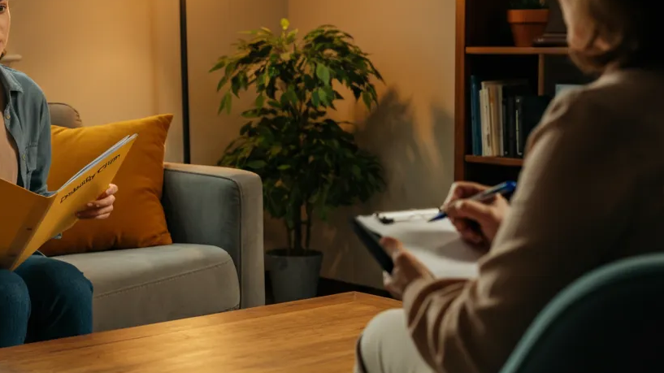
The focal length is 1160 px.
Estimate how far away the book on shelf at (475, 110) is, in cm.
364.1
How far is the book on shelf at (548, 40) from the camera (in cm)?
347.3
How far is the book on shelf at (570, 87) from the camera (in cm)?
347.6
